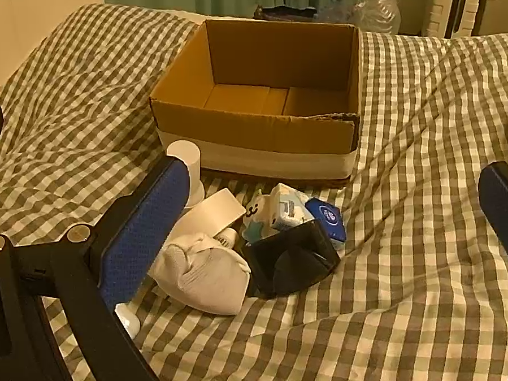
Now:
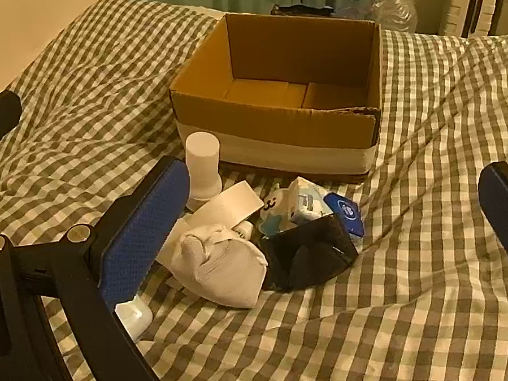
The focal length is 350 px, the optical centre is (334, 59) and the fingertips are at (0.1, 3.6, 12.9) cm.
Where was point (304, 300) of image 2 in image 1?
[288, 306]
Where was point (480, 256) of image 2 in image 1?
[462, 260]
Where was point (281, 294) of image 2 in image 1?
[264, 300]
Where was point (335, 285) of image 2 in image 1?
[318, 291]
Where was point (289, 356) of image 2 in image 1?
[273, 362]
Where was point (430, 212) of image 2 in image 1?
[412, 216]
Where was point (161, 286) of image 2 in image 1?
[147, 295]
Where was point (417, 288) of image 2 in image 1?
[399, 293]
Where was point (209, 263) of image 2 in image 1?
[192, 272]
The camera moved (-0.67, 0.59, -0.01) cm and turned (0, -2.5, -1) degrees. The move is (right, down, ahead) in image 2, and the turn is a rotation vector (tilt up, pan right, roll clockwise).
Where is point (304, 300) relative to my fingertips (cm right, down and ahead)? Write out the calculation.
In image 1: (288, 306)
Lens distortion: too large to triangulate
Depth by eye ≈ 21.6 cm
Right of the camera ≈ -2.2 cm
Down from the camera ≈ 18.0 cm
From the fingertips = (right, down, depth) - fingertips = (-2.2, 18.0, 21.6) - (0.1, 3.6, 12.9) = (-2.3, 14.4, 8.7) cm
Between the fingers? no
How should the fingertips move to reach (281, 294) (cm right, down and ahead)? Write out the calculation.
In image 1: (264, 300)
Lens distortion: too large to triangulate
Depth by eye ≈ 22.7 cm
Right of the camera ≈ -4.2 cm
Down from the camera ≈ 18.4 cm
From the fingertips = (right, down, depth) - fingertips = (-4.2, 18.4, 22.7) - (0.1, 3.6, 12.9) = (-4.3, 14.8, 9.8) cm
Between the fingers? no
